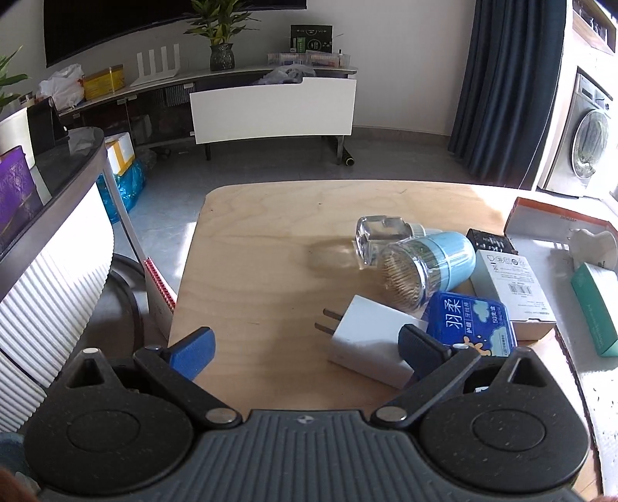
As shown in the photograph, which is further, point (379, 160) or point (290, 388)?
point (379, 160)

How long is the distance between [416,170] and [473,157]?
0.343 metres

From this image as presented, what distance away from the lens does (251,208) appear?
0.966 feet

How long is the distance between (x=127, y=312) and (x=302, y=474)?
0.741 meters

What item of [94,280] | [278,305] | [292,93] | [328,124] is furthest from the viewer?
[328,124]

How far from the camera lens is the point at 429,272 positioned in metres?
0.178

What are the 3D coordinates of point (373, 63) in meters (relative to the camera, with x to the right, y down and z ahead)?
(0.332, -1.026, 1.184)

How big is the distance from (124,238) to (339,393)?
0.961m

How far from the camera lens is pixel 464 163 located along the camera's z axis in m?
1.317

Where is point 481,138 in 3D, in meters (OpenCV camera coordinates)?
(0.842, -0.614, 1.116)

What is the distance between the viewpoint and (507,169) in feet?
3.433

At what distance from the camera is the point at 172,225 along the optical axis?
2.960 feet

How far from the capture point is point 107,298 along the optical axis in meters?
0.653

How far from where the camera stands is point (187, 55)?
1005mm

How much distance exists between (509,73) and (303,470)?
1.495 meters

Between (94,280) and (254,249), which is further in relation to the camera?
(94,280)

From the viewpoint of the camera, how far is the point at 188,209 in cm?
97.2

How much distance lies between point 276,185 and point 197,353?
252 mm

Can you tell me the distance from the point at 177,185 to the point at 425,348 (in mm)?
1214

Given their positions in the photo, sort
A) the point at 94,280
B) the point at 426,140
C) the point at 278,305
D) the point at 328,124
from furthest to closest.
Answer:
the point at 426,140
the point at 328,124
the point at 94,280
the point at 278,305

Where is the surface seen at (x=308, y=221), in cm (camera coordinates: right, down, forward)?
(0.0, -4.2, 28.0)

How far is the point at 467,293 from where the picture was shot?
0.214 metres

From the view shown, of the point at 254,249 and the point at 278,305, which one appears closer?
the point at 278,305
